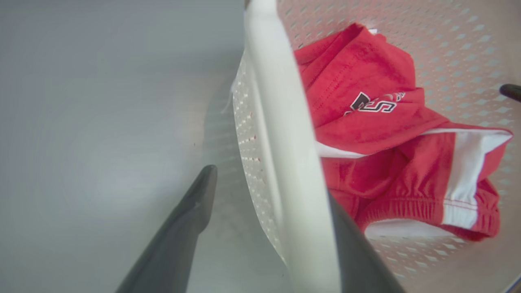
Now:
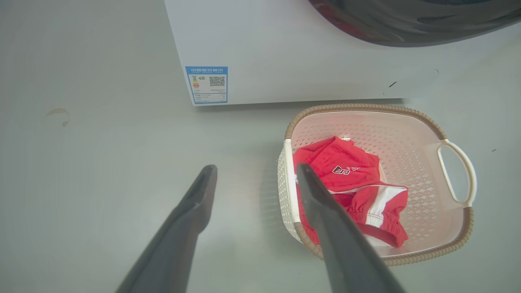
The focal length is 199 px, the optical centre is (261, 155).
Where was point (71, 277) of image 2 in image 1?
out of view
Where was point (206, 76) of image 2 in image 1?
out of view
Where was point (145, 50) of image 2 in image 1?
out of view
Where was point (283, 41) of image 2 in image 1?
out of view
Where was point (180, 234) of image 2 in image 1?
on the gripper
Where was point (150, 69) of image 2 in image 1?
out of view
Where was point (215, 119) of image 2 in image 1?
out of view
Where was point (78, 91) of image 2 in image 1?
out of view
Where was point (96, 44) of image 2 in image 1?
out of view
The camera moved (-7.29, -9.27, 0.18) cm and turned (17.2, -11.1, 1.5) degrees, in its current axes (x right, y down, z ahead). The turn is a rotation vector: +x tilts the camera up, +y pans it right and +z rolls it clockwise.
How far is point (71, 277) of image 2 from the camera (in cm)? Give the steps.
In image 1: out of view, so can't triangulate
Depth by eye ≈ 31.5 cm
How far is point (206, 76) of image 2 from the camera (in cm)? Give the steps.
In image 1: out of view, so can't triangulate
Depth by eye ≈ 33.9 cm
